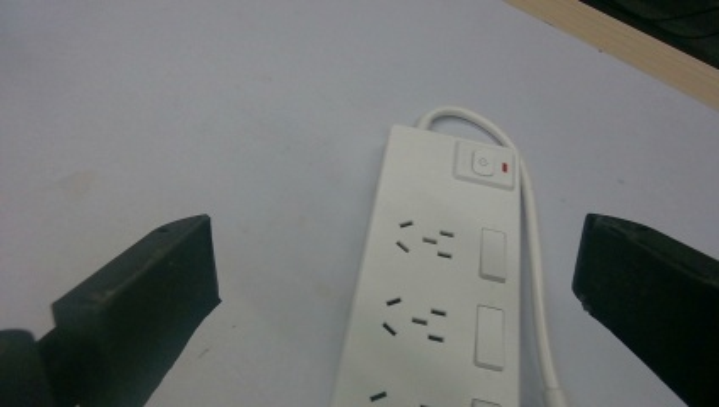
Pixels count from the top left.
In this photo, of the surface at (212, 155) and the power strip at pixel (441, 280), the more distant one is the surface at (212, 155).
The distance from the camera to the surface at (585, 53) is 0.33 m.
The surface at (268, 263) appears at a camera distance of 0.22 m.
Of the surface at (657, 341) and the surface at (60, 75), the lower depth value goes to the surface at (657, 341).
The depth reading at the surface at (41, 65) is 0.27 m.
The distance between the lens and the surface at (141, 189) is 0.23 m.
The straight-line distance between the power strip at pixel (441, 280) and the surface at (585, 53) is 0.28 m.
